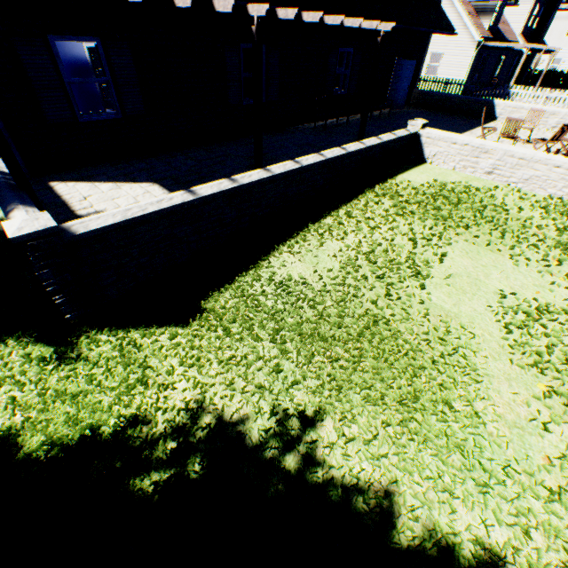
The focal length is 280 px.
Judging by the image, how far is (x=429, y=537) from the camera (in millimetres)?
2537

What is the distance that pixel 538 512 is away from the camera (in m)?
2.59

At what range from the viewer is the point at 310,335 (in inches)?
158

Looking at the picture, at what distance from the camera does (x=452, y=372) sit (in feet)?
11.7

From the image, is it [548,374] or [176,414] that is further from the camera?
[548,374]

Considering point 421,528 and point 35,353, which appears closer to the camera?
point 421,528

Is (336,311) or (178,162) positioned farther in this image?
(178,162)

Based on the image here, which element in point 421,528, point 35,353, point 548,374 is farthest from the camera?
point 35,353

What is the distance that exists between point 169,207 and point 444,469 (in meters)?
4.67

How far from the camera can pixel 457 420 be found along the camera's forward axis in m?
3.16

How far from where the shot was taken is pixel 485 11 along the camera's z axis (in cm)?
2003

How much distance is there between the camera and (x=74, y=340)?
4027 mm

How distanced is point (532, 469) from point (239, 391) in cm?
315

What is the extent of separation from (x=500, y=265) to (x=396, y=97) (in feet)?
48.0

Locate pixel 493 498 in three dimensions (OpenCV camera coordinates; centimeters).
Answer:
(198, 202, 268)

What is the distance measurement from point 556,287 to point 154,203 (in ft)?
21.3

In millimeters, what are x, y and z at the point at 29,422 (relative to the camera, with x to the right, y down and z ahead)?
(-2959, 1606, 3305)

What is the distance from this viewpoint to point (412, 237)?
5.55 m

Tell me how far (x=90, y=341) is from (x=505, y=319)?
600 centimetres

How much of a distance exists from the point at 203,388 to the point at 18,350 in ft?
9.17

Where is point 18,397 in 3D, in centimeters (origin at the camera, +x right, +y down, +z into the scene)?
(-334, 142, 357)

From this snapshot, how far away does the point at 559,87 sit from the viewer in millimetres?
32719

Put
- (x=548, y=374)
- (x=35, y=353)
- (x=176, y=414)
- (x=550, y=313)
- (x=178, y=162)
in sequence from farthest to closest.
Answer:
(x=178, y=162), (x=550, y=313), (x=35, y=353), (x=548, y=374), (x=176, y=414)
